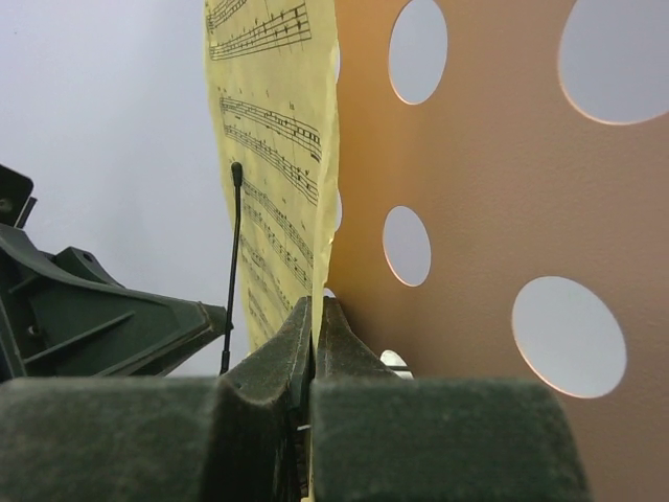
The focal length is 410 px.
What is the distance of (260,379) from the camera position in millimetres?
78

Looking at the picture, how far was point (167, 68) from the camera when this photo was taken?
0.597 m

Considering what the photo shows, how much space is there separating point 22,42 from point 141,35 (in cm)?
14.0

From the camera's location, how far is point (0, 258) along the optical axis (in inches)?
7.91

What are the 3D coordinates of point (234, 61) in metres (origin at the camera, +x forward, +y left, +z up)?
(0.171, 0.043, 0.081)

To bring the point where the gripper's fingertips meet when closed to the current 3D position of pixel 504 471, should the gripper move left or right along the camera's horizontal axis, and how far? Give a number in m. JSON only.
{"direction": "right", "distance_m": 0.018}

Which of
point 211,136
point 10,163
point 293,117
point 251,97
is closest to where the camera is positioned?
point 293,117

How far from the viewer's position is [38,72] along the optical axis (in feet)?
1.710

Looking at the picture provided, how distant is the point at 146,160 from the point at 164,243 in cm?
13.7

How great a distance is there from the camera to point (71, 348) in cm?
19.2

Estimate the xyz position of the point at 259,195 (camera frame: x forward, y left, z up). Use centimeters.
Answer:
(17.5, 3.3, 2.5)

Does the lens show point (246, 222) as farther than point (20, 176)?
No

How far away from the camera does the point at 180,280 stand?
2.346 ft

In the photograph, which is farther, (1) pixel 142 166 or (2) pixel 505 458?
(1) pixel 142 166

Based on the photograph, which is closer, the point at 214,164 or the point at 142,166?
the point at 142,166

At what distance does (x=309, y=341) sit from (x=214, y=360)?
2.391 ft

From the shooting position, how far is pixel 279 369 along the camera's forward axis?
0.275 feet

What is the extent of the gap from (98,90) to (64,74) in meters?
0.042

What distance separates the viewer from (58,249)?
58.9cm

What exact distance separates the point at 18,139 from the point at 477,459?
676mm

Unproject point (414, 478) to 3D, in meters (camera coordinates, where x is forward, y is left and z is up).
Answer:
(0.029, -0.005, -0.016)

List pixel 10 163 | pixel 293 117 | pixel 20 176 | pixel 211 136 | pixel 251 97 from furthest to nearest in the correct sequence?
pixel 211 136, pixel 10 163, pixel 20 176, pixel 251 97, pixel 293 117

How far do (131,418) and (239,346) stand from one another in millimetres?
741

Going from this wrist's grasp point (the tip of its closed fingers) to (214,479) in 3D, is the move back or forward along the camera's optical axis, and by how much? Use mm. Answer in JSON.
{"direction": "back", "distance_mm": 113}

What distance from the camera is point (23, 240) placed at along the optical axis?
22.7cm

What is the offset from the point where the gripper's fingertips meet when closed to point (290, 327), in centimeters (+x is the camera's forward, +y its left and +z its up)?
(-3.7, 0.7, -0.1)

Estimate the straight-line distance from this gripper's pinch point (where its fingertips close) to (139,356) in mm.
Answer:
102
